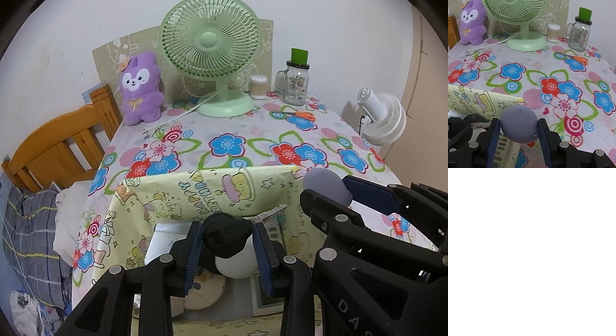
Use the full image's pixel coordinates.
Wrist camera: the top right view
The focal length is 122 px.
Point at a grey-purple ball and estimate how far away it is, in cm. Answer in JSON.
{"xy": [518, 126], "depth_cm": 11.5}
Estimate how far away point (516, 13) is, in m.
0.309
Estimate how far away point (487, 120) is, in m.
0.228
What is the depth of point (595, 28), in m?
0.480
